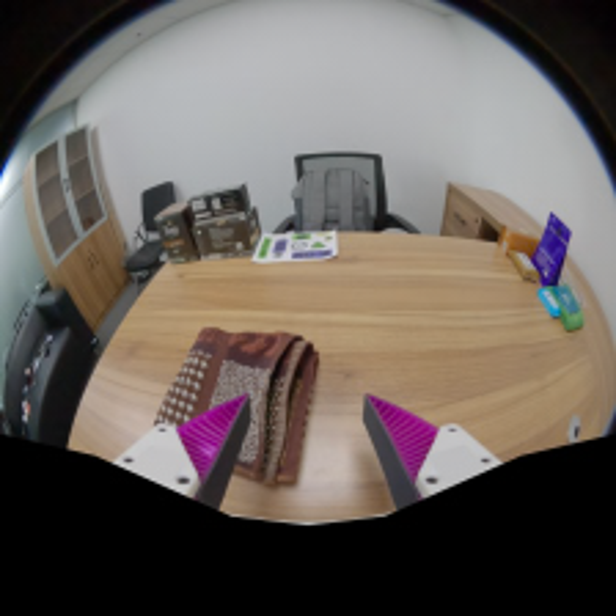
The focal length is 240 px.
### which of the spot at pixel 149,155 and the spot at pixel 268,496 does the camera see from farther away
Answer in a sentence.
Measured from the camera, the farther of the spot at pixel 149,155 and the spot at pixel 268,496 is the spot at pixel 149,155.

### Has the spot at pixel 471,158 got more than 200 centimetres of space between it and the camera? Reply YES or NO.
NO

### I'm checking: the spot at pixel 309,144 further than 300 centimetres from the camera? Reply YES or NO.
NO

### Depth of the spot at pixel 331,182 from the viewer in centimetres? Answer in a sentence.
The estimated depth of the spot at pixel 331,182 from the camera is 89.9 centimetres.

### From where this photo was taken, how far away is the spot at pixel 375,144 in centimetres? Answer in a sentence.
The spot at pixel 375,144 appears at a camera distance of 125.9 centimetres.

### What's the spatial distance between the spot at pixel 268,496 and the spot at pixel 375,144 in centimetres? Answer in a sentence.
A string stretched from the spot at pixel 268,496 to the spot at pixel 375,144 would measure 172.1 centimetres.

### Could you estimate how far the spot at pixel 345,171 is from the camera in centimetres? Answer in a sentence.
From where the picture was taken, the spot at pixel 345,171 is about 89.2 centimetres away.

### distance the spot at pixel 149,155 and the spot at pixel 471,158
In centimetres, please. Answer in a sentence.
The straight-line distance between the spot at pixel 149,155 and the spot at pixel 471,158 is 245.6 centimetres.

